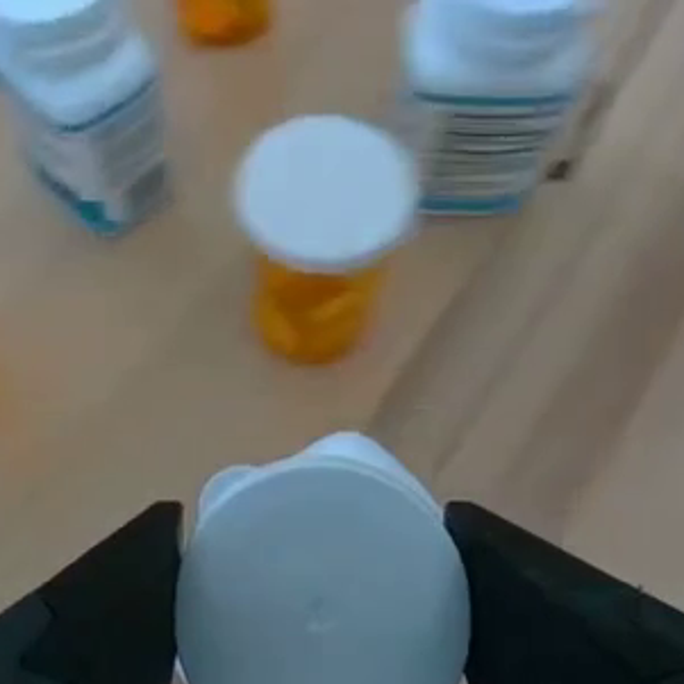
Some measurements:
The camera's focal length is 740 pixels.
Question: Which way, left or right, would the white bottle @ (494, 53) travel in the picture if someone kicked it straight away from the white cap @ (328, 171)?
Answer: right

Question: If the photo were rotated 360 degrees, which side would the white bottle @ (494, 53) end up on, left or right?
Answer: right

